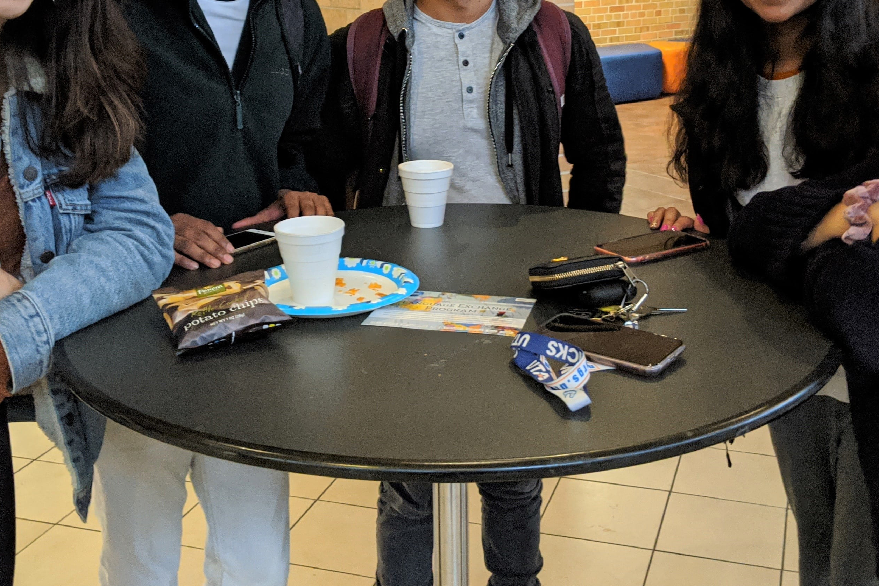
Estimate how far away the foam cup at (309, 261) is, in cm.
129.5
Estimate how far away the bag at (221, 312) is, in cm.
124.6
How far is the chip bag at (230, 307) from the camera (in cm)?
124.6
